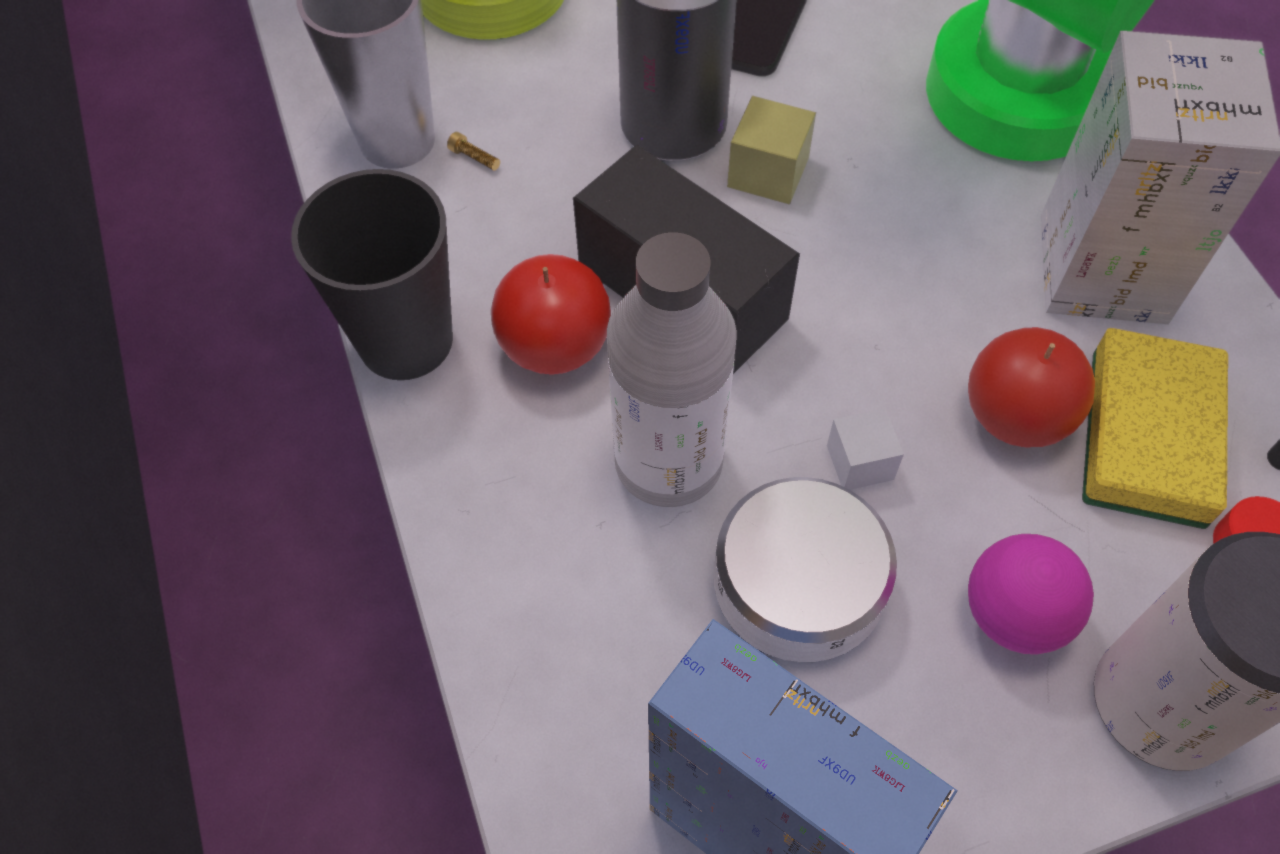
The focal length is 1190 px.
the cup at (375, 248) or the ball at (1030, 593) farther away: The cup
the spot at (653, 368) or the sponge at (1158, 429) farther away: The sponge at (1158, 429)
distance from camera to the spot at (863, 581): 54.8 cm
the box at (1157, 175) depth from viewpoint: 56.2 cm
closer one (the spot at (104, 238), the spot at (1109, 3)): The spot at (1109, 3)
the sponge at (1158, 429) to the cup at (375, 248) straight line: 41.5 cm
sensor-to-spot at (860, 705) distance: 55.5 cm
